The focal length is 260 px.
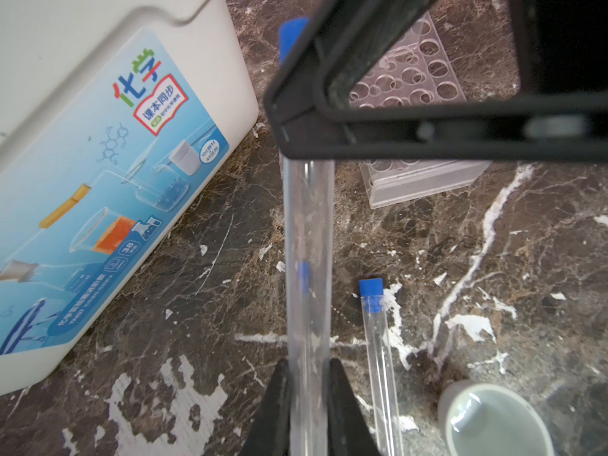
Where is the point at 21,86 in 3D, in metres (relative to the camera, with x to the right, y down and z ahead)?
(-0.104, -0.049, 0.095)

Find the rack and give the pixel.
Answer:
(426,185)

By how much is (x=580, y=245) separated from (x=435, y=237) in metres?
0.09

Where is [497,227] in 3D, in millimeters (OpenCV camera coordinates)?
(136, 0, 178)

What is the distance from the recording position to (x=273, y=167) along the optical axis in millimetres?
219

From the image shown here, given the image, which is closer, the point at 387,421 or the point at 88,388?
the point at 387,421

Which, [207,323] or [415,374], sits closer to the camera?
[415,374]

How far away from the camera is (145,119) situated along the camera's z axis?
140 millimetres

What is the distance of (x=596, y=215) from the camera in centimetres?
17.0

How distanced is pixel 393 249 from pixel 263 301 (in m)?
0.10

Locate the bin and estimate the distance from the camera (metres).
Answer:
(31, 98), 0.099 metres

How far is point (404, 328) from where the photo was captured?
171 mm

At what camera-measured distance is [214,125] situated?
184 mm

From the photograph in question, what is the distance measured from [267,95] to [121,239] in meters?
0.17

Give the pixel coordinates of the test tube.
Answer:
(308,236)

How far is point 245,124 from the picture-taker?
0.702 ft

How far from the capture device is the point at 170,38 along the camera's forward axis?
128mm

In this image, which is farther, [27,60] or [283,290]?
[283,290]

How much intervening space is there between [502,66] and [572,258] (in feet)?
0.49

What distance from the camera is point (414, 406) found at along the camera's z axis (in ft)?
0.52
